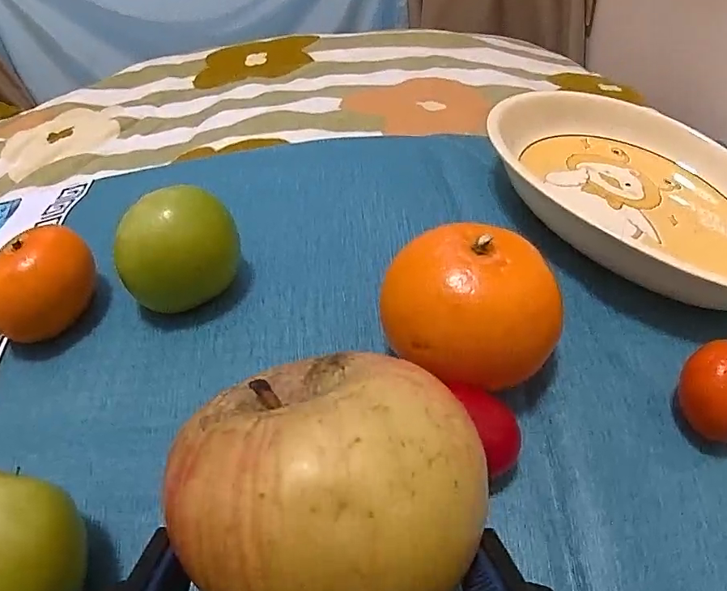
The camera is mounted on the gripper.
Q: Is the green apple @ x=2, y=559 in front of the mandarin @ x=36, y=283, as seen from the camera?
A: yes
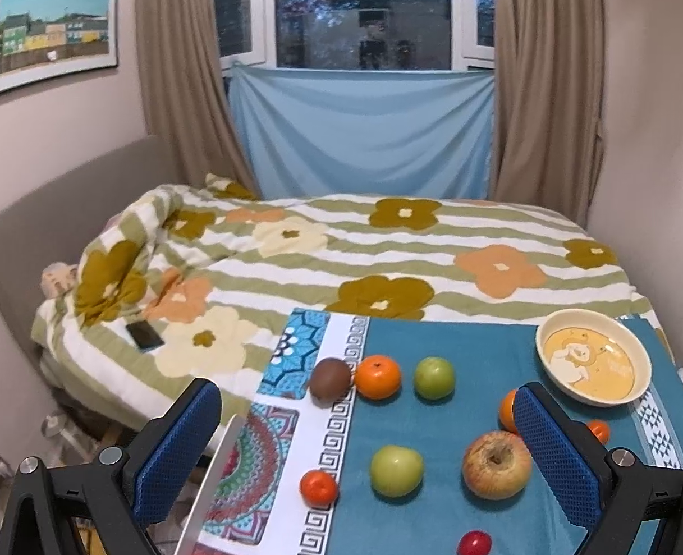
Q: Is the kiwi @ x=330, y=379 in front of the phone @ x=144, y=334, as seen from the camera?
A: yes
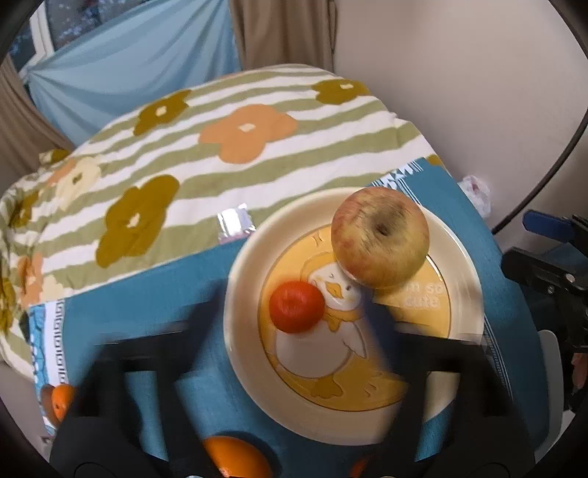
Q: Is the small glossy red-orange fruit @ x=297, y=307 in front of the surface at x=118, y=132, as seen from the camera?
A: yes
